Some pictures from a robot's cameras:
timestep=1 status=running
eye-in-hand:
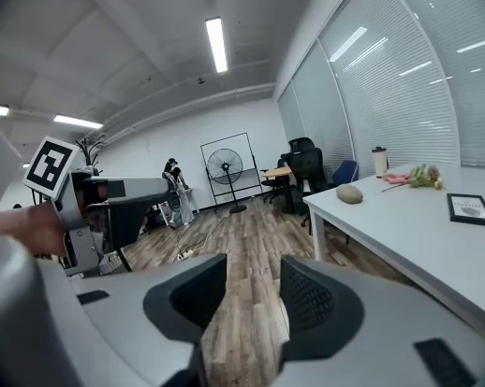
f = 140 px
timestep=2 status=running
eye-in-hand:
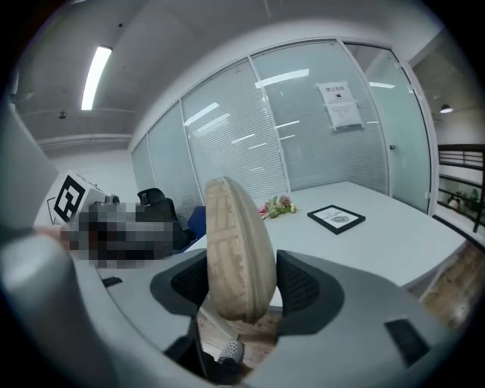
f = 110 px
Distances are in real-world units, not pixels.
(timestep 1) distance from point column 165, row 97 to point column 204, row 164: 2.11 m
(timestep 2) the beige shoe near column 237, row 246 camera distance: 0.07 m
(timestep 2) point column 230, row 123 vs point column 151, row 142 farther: point column 151, row 142
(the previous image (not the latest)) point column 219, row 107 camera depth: 3.26 m
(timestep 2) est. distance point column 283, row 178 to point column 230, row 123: 0.81 m
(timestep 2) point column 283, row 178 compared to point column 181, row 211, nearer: point column 283, row 178
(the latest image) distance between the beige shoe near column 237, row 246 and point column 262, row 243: 0.02 m
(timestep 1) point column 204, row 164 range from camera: 3.50 m
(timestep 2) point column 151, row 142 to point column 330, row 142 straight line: 2.70 m
